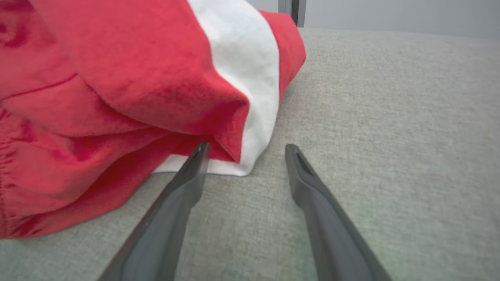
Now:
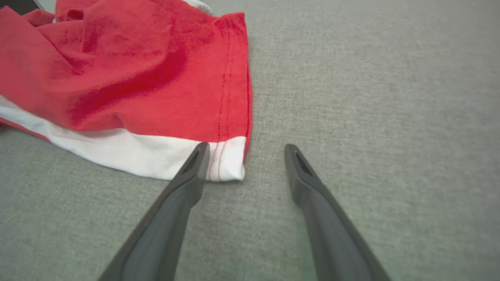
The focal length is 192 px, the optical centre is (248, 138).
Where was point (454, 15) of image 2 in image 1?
out of view
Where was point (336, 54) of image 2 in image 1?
[384, 192]
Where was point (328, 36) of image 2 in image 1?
[367, 143]
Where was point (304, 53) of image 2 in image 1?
[333, 180]
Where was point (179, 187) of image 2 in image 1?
on the gripper
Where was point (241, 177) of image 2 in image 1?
moved
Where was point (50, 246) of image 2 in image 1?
out of view
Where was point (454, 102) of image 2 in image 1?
out of view
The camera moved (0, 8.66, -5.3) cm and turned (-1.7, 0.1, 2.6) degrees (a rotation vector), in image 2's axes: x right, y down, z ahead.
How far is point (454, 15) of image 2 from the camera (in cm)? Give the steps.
Match in image 1: out of view, so can't triangulate
Depth by eye ~ 17.1 cm
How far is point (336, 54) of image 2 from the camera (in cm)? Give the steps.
Match in image 1: (384, 192)
Lens distortion: small
Corrected for the turn = (384, 192) rotated by (1.7, -0.1, -2.6) degrees = (385, 180)
Shift in y = 180 - 54 = 126 px
Pixels from centre = 180 - 138 = 42 px
Depth = (focal length * move down - pixels from centre * move ahead) / shift = (192 * 8.66 - 42 * (-5.3)) / 126 = (1662.72 - (-222.6)) / 126 = 1885.32 / 126 = 15.0 cm
